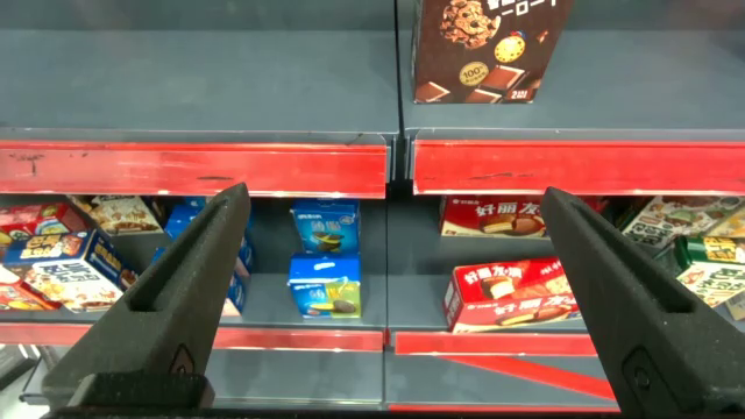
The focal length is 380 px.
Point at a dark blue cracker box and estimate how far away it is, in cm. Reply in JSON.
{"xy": [327, 217], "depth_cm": 56.1}
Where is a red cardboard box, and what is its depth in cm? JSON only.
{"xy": [505, 295], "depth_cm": 49.1}
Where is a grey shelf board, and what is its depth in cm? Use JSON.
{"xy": [643, 80], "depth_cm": 29.0}
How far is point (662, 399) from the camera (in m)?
0.072
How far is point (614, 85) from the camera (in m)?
0.287
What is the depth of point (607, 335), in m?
0.090
